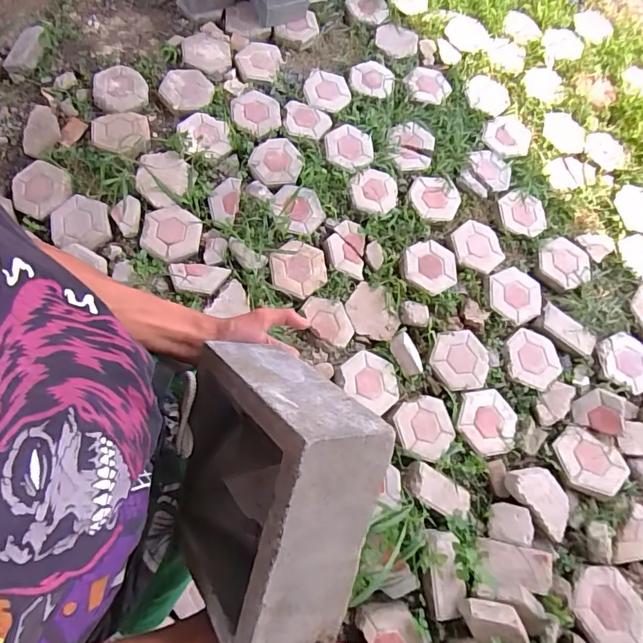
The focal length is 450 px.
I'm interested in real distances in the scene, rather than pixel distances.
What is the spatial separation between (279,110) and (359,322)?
34.90 inches

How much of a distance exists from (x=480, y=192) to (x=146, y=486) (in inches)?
67.12

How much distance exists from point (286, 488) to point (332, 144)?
1561mm

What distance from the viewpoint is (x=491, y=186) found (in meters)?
1.76

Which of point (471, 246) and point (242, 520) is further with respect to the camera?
point (471, 246)

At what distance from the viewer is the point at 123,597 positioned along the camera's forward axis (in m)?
0.39

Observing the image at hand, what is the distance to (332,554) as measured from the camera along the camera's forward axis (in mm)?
395

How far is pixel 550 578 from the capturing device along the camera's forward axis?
142.6 centimetres

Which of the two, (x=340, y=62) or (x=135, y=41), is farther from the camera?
(x=340, y=62)

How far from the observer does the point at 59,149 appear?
56.63 inches

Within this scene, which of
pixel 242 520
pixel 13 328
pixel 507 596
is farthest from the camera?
pixel 507 596

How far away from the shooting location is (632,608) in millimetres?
1456

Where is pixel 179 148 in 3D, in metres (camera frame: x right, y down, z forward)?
(-0.522, -0.634, 1.517)

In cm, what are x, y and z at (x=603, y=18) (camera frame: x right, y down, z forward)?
(132.7, -144.4, 204.1)

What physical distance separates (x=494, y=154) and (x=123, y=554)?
186.7cm

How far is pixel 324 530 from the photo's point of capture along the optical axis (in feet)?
1.25

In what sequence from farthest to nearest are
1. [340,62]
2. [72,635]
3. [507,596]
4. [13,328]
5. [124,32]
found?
[340,62], [124,32], [507,596], [72,635], [13,328]

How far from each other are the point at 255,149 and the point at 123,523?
4.989 ft

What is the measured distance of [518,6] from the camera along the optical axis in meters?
2.02

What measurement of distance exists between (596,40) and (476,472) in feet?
6.41

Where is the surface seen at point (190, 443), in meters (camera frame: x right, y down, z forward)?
(-0.139, 0.123, 0.482)

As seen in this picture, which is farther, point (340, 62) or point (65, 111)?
point (340, 62)

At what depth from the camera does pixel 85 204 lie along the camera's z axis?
1.45 meters
